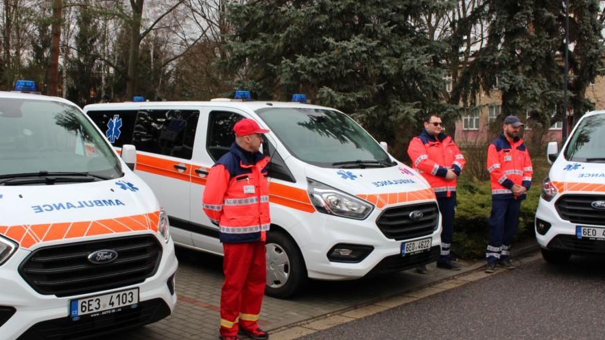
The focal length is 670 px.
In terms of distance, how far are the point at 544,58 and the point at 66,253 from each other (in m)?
19.4

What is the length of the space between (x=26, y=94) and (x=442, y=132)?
480cm

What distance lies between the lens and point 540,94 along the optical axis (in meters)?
20.3

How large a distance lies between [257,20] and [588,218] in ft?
31.7

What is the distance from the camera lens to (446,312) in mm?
6347

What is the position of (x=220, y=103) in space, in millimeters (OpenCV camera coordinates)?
(-919, -741, 7439)

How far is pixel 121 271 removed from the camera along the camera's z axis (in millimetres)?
4415

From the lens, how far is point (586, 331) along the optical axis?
570 centimetres

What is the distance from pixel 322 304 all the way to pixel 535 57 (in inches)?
643

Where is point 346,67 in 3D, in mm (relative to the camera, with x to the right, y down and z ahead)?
(933, -2206, 14447)

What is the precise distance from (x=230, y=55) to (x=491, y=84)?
32.1 feet

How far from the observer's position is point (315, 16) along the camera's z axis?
14308 millimetres

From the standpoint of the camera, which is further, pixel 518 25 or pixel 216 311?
pixel 518 25

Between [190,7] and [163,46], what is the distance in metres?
2.48

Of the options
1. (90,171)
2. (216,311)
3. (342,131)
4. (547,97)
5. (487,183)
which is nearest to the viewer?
(90,171)

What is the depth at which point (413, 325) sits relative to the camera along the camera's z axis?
593 cm

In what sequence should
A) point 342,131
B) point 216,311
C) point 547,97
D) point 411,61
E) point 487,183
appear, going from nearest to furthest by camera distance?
point 216,311 < point 342,131 < point 487,183 < point 411,61 < point 547,97

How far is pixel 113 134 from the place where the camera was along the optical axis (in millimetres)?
8652

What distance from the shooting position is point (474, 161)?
578 inches

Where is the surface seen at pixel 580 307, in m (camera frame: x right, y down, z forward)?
(2.65, 1.31, 6.47)

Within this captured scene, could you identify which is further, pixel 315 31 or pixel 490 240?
pixel 315 31

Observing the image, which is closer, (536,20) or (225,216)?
(225,216)

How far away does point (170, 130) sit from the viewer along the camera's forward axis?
25.7ft
